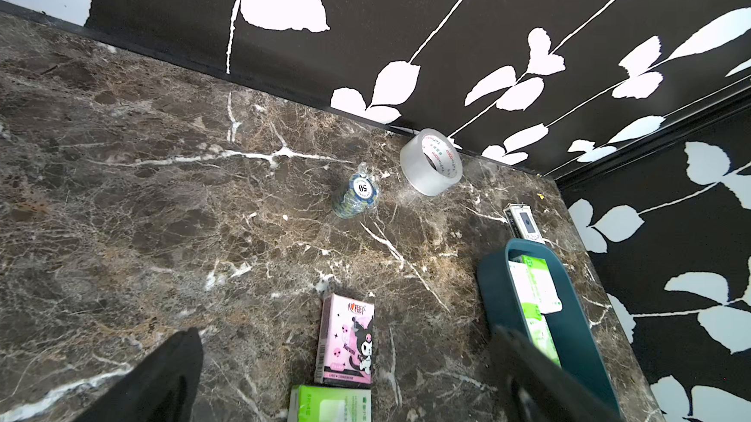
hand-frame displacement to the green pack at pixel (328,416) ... 0.8 inches to the left, then 7.5 inches down, then 2.8 inches forward
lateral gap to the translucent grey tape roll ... 4.8 inches to the right
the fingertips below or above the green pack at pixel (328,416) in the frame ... above
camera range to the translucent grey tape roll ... 18.0 inches
